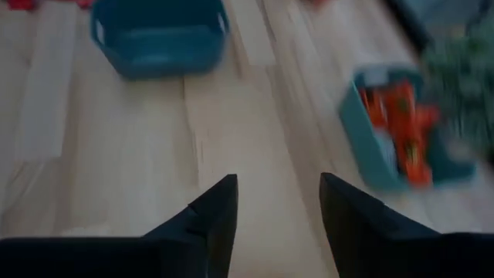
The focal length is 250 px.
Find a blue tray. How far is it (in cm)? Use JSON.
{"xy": [158, 37], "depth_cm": 35.7}
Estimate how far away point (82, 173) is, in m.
0.260
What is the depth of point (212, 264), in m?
0.065
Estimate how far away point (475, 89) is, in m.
0.249
